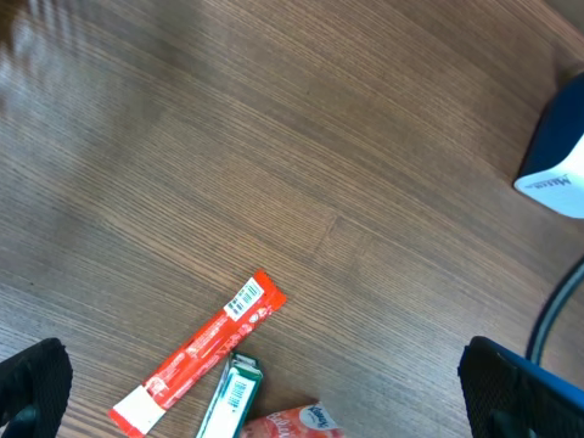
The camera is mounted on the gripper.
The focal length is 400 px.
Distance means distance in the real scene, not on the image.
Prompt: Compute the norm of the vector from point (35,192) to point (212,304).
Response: 6.0 inches

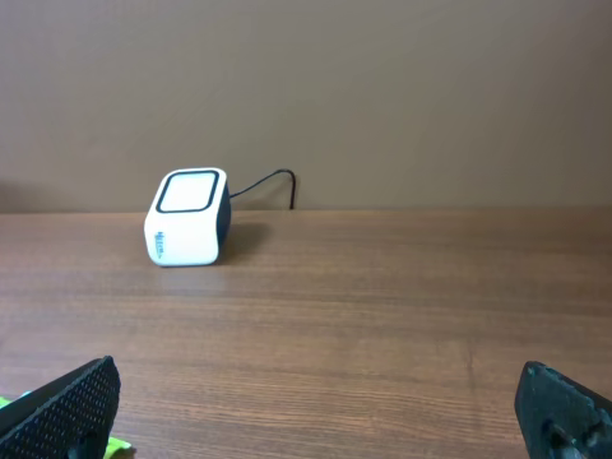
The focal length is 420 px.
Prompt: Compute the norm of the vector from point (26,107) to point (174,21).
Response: 11.2 inches

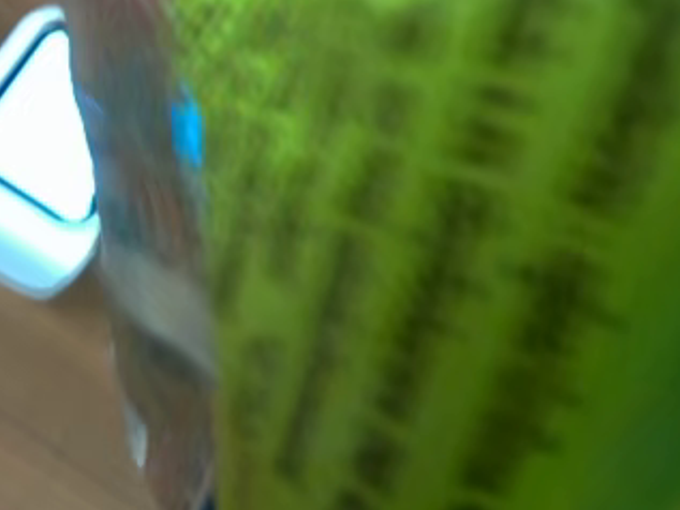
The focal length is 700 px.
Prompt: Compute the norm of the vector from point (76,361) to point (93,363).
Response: 0.4 inches

